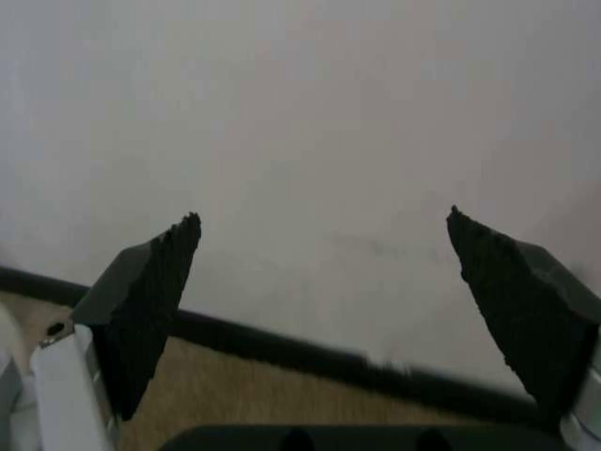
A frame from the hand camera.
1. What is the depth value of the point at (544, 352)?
The distance from the camera to the point at (544, 352) is 3 inches.
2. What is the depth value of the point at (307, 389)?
The distance from the camera to the point at (307, 389) is 16 inches.
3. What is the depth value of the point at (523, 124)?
The distance from the camera to the point at (523, 124) is 8 inches.
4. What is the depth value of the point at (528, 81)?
The distance from the camera to the point at (528, 81) is 8 inches.
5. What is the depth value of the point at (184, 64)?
The distance from the camera to the point at (184, 64) is 11 inches.
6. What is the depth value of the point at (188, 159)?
The distance from the camera to the point at (188, 159) is 13 inches.
